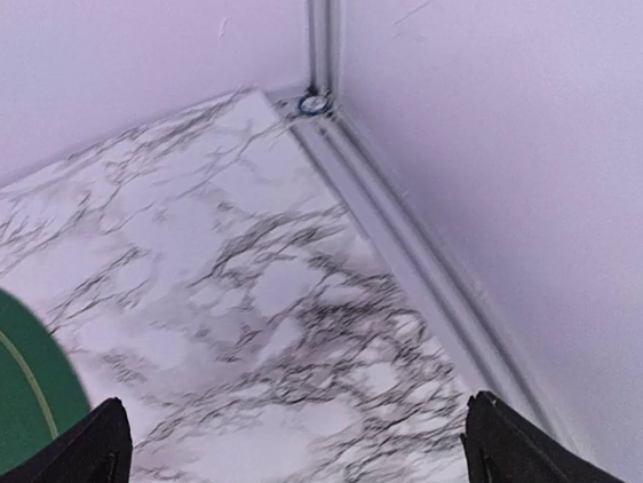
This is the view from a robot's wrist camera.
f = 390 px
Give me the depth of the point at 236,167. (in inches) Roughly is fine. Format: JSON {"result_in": 14}
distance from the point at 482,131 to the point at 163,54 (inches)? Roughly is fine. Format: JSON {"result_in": 13}
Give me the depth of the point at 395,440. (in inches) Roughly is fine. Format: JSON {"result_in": 9}
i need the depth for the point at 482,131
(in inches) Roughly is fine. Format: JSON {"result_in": 10}
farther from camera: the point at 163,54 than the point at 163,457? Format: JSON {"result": true}
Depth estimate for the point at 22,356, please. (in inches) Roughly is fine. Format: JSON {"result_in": 10}
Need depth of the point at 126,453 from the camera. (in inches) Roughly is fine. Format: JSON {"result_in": 3}
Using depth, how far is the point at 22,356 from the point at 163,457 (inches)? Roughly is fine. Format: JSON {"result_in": 6}
